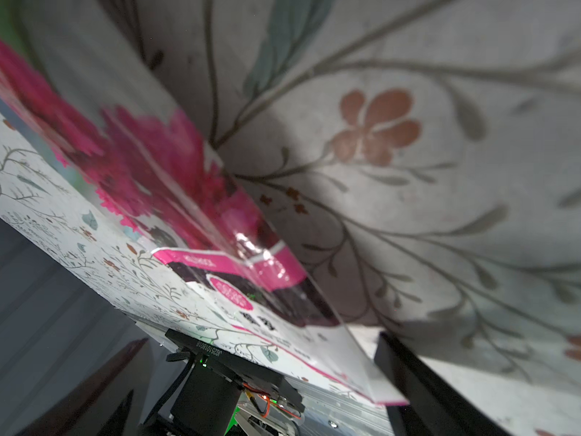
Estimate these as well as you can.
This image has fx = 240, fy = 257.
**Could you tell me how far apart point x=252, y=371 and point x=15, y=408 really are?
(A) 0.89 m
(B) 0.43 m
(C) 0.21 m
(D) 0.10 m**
B

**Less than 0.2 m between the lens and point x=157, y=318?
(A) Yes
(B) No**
B

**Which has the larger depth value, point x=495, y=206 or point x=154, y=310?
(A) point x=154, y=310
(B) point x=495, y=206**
A

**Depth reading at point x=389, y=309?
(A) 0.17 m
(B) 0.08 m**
B

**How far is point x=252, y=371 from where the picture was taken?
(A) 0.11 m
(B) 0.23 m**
B

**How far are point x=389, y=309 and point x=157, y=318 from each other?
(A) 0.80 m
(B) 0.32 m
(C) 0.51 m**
B

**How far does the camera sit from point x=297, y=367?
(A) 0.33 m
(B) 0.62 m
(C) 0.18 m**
C

